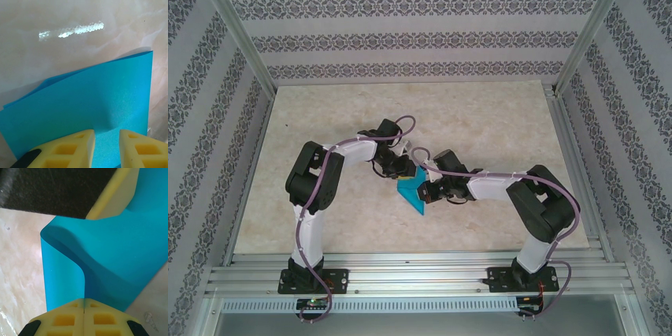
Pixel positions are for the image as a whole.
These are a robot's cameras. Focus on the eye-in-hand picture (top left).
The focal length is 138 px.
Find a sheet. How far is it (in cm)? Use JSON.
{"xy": [100, 91], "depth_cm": 8.2}
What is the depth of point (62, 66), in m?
0.066
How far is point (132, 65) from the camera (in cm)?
9.0
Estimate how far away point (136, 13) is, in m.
0.080
